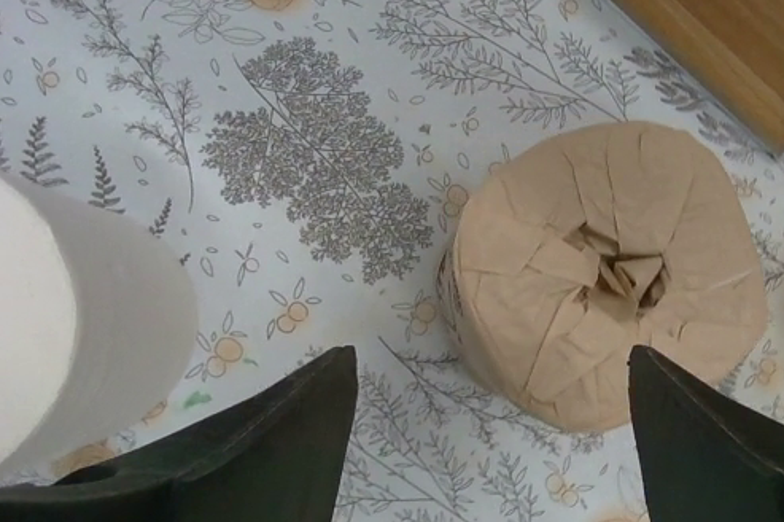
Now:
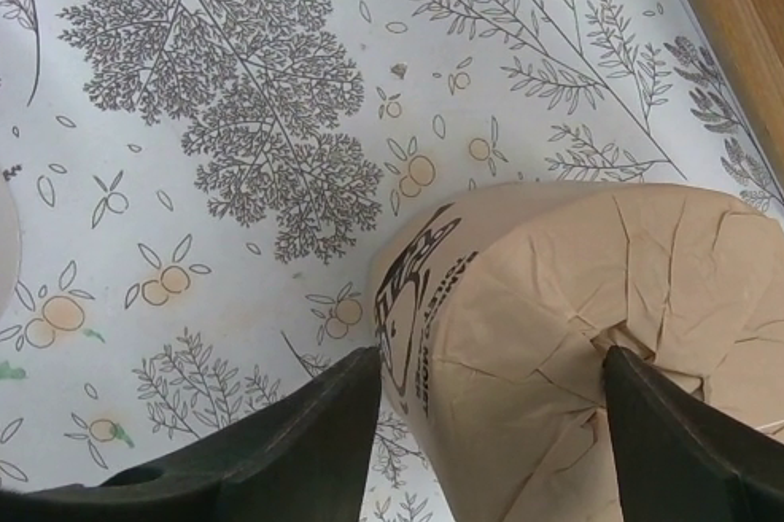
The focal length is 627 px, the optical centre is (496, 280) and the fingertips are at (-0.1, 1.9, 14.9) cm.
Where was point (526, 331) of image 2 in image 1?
[513, 240]
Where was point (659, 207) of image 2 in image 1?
[589, 141]
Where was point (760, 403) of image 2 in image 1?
[713, 263]
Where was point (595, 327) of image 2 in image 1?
[564, 229]
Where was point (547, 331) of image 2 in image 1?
[529, 238]
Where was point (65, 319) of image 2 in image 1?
[230, 353]
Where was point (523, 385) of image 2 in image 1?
[520, 277]
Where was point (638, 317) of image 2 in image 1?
[595, 217]
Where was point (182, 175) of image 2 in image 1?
[290, 237]
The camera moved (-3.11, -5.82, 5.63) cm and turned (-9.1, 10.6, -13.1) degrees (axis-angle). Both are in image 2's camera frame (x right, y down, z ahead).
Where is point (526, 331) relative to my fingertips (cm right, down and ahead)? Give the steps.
Match in image 1: (513, 240)
Lens distortion: small
Corrected for the turn = (513, 240) rotated by (9.1, -10.6, 13.1) degrees = (417, 129)
Parallax in y = 129 - 331 = -202 px
Pixels from centre = 129 - 280 = -151 px
Depth = (focal length · move down - pixels from centre · move ahead) / parallax = (627 · (-5.82) - (-151) · 5.63) / (-202) = (-3649.14 - (-850.13)) / (-202) = -2799.01 / (-202) = 13.9 cm
Right of the camera = (x - centre x) · depth / focal length = (526 - 496) · 13.9 / 627 = 0.7 cm
Down from the camera = (y - centre y) · depth / focal length = (331 - 280) · 13.9 / 627 = 1.1 cm
Offset = (right, down, depth) - fingertips = (0.7, 1.1, 13.9) - (-0.1, 1.9, 14.9) = (0.8, -0.8, -1.0) cm
Between the fingers? maybe
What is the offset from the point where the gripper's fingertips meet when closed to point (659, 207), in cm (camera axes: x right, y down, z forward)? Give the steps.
Match in image 1: (589, 141)
Lens distortion: small
Corrected for the turn = (589, 141) rotated by (9.1, -10.6, 13.1) degrees = (516, 48)
Parallax in y = 48 - 207 = -159 px
Pixels from centre = 48 - 280 = -232 px
Depth = (focal length · move down - pixels from centre · move ahead) / parallax = (627 · (-5.82) - (-232) · 5.63) / (-159) = (-3649.14 - (-1306.16)) / (-159) = -2342.98 / (-159) = 14.7 cm
Right of the camera = (x - centre x) · depth / focal length = (659 - 496) · 14.7 / 627 = 3.8 cm
Down from the camera = (y - centre y) · depth / focal length = (207 - 280) · 14.7 / 627 = -1.7 cm
Offset = (right, down, depth) - fingertips = (3.8, -1.7, 14.7) - (-0.1, 1.9, 14.9) = (3.9, -3.6, -0.2) cm
Between the fingers? no
